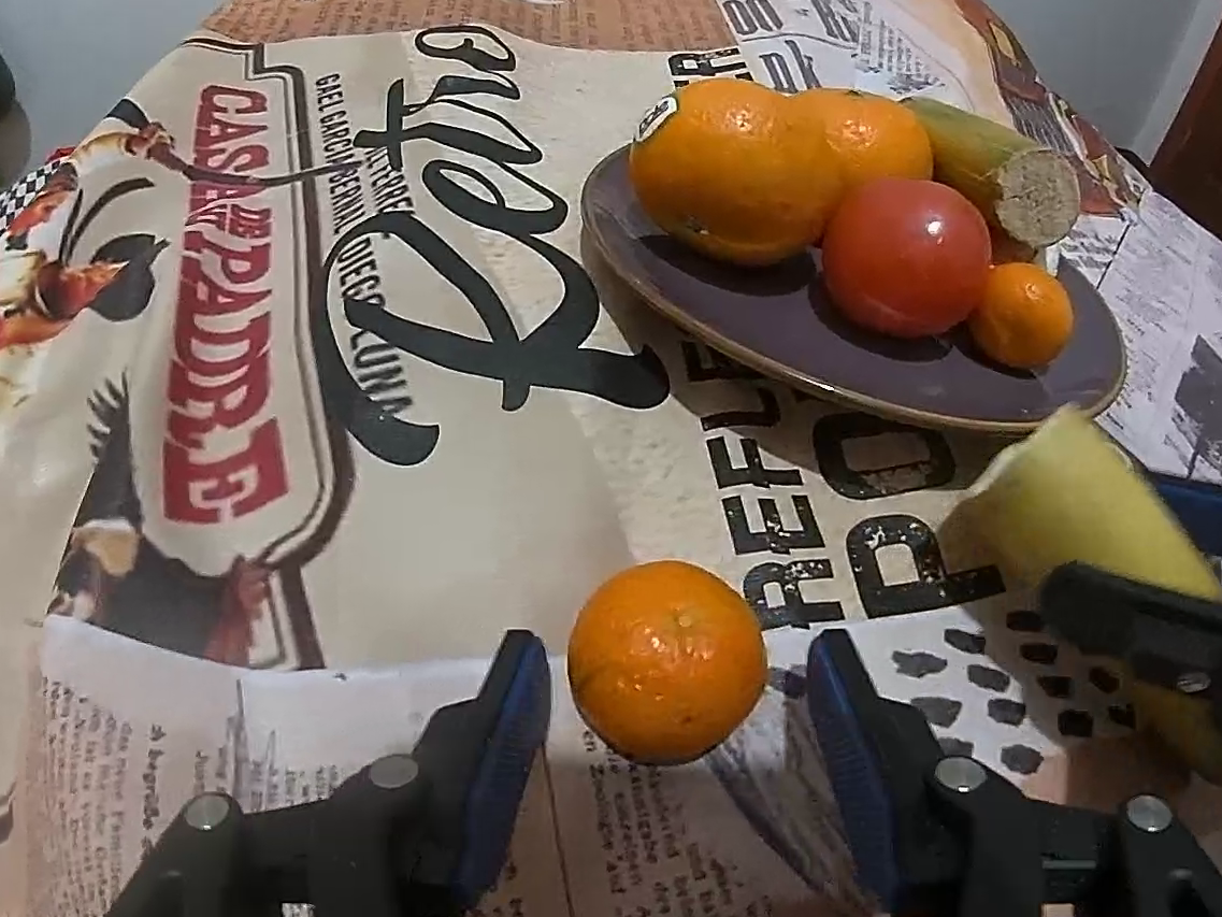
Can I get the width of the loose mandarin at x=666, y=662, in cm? roughly 3.6 cm
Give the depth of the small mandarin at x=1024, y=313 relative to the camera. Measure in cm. roughly 17.2 cm
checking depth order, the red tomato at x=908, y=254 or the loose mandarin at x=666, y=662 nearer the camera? the loose mandarin
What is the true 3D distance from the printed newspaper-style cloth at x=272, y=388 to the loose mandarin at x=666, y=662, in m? roughly 0.135 m
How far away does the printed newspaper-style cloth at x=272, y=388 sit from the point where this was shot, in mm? roughly 159 mm
